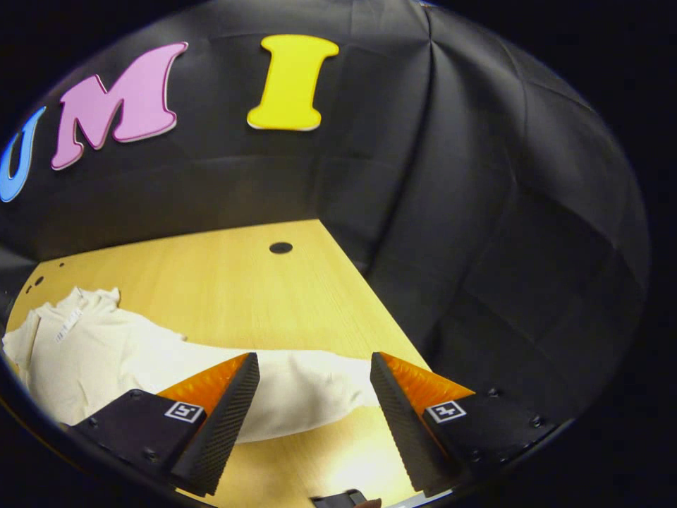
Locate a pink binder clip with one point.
Pink binder clip not visible.
I'd like the distance from the camera to the wooden table at [223, 275]. A rough figure will do.
0.40 meters.
Can you estimate how far the spot at [336, 249] is from the spot at [336, 311]? A rough figure will do.
0.21 meters.
